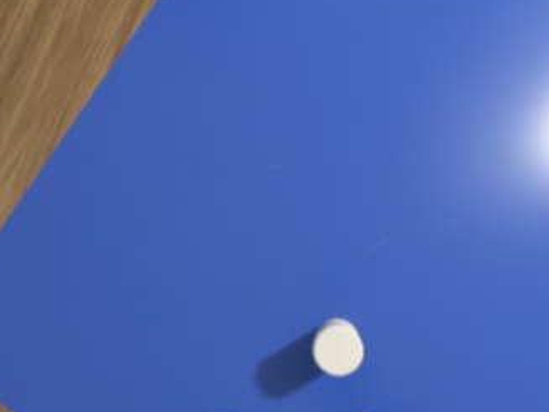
1. Is it the point at (96, 56) or the cylinder at pixel (338, 348) that's farther from the camera? Tell me briefly.
the point at (96, 56)
2. Which sits in front relative to the camera, the point at (506, 175) or the point at (0, 241)? Tell me briefly.
The point at (506, 175), I think.
3. Depth estimate for the point at (229, 185), please. Round it. Tell me briefly.
About 26 cm from the camera.
4. how far the cylinder at pixel (338, 348) from the point at (392, 266)
Round it. Tell me briefly.
Around 7 cm.
